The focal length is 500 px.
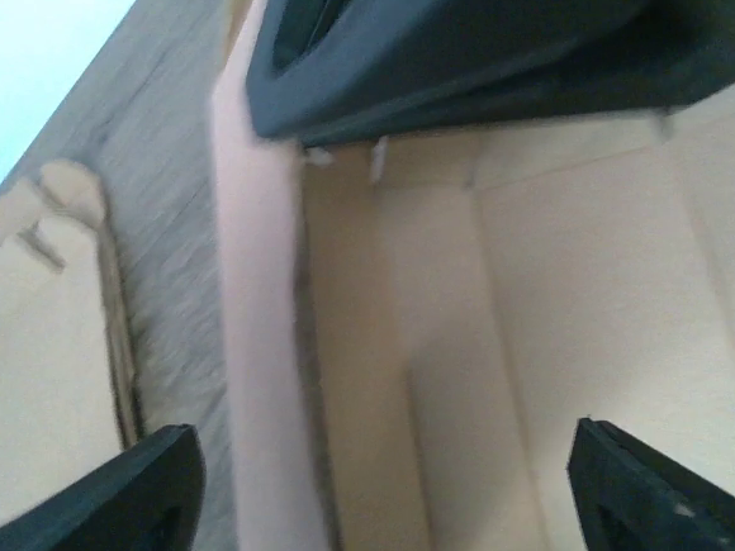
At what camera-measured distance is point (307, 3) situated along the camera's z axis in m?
0.088

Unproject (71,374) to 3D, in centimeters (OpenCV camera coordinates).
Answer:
(-21.9, 7.3, 37.2)

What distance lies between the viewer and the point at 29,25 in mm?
449

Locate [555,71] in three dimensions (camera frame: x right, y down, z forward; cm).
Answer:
(2.5, -2.7, 6.4)

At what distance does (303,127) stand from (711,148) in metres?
0.201

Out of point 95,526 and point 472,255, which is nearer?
point 95,526

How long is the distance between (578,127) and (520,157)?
31 mm

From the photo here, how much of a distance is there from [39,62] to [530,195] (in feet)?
1.588

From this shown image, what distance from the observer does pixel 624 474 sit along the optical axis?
0.074 meters

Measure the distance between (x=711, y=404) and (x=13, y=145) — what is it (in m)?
0.630

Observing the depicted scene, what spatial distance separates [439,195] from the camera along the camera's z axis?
0.263 m

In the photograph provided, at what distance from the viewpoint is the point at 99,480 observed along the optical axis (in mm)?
71

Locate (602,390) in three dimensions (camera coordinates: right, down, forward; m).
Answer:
(0.102, 0.050, 0.212)

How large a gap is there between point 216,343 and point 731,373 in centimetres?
28.2

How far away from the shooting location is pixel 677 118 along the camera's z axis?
21.5cm

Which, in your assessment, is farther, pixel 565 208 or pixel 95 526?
pixel 565 208

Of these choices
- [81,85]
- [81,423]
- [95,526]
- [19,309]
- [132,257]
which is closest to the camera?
[95,526]

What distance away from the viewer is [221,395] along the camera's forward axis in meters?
0.321

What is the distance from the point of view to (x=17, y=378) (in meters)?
0.410

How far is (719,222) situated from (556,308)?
75 mm

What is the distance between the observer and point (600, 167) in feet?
0.748

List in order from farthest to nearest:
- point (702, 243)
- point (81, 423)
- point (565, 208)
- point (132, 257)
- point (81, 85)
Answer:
point (81, 85) → point (132, 257) → point (81, 423) → point (565, 208) → point (702, 243)

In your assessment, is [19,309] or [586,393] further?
[19,309]
